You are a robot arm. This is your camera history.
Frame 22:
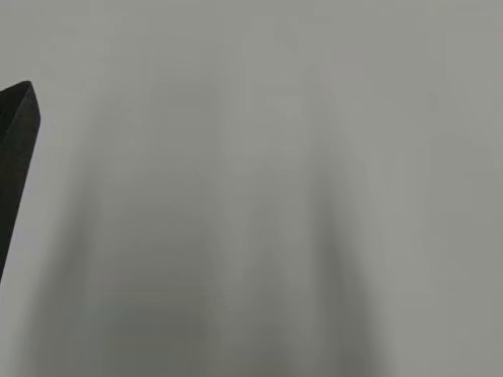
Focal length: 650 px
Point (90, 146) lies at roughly 317 mm from the camera.
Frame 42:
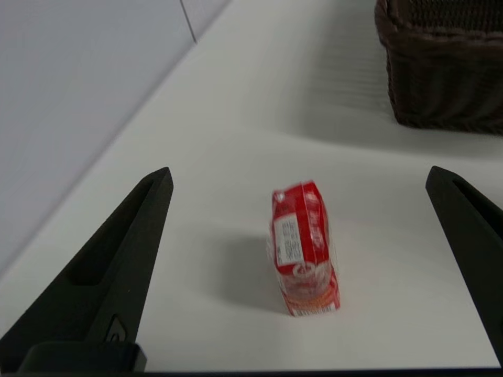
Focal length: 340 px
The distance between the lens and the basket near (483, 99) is 241 mm.
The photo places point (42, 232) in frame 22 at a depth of 283 mm.
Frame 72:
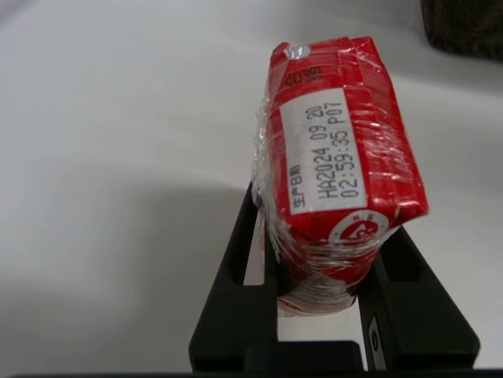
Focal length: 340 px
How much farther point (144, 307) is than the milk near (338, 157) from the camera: 73 mm.
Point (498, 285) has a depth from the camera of 143 mm.
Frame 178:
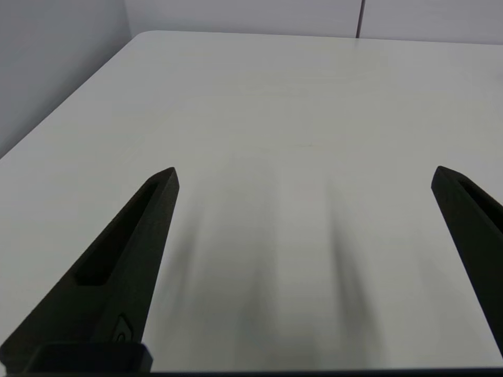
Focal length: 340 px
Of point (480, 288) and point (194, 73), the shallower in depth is point (480, 288).
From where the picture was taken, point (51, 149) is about 333 mm away.
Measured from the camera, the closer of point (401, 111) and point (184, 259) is point (184, 259).
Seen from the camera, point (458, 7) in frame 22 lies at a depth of 394 mm.
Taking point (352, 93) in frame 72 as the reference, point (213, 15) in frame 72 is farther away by 169 mm.
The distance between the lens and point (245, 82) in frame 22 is 348 mm.
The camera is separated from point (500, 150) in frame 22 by 314 mm.
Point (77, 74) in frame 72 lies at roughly 228 mm from the camera.
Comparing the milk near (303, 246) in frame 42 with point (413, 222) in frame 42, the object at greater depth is point (413, 222) in frame 42.
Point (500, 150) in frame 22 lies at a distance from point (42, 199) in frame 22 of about 216 mm.
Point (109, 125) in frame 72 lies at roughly 205 mm from the camera.
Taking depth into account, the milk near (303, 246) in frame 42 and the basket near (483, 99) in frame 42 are 192 mm apart.
